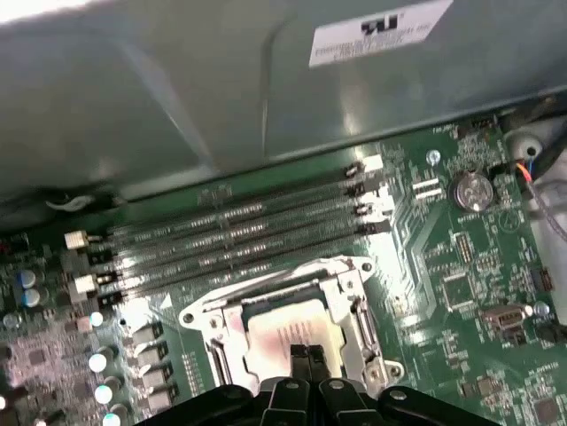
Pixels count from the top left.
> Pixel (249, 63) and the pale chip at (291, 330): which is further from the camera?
the pale chip at (291, 330)
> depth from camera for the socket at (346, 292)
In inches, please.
6.9 inches
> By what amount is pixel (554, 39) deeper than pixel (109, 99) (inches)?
1.4 inches
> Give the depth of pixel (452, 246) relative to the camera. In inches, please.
7.4 inches
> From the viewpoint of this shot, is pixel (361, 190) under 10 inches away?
yes
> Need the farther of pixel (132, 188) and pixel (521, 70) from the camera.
pixel (132, 188)
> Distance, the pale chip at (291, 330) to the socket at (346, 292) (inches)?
1.3 inches
